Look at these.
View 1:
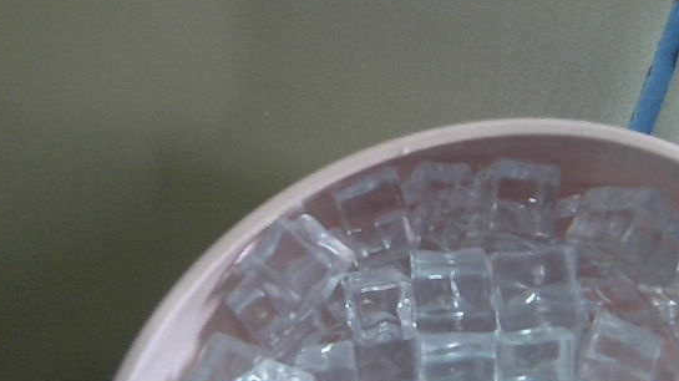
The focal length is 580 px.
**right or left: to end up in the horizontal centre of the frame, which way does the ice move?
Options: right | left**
left

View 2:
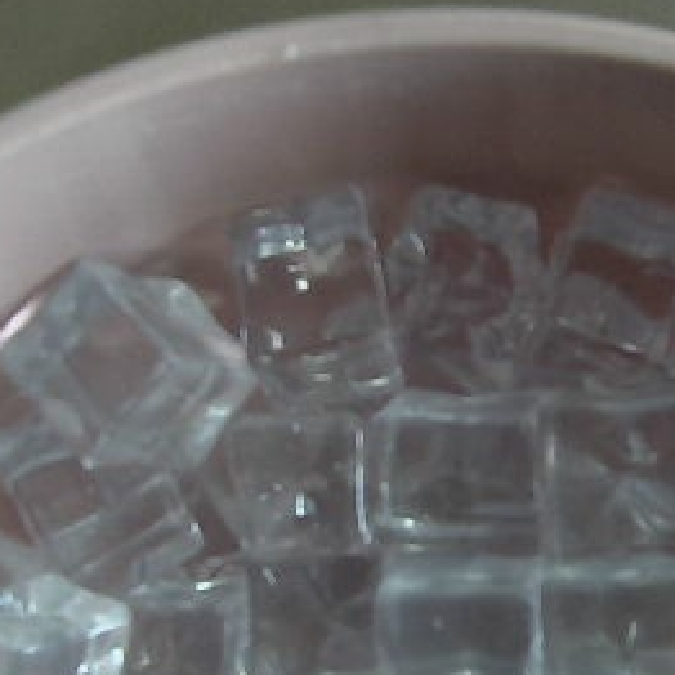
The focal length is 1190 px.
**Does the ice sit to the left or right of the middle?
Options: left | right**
left

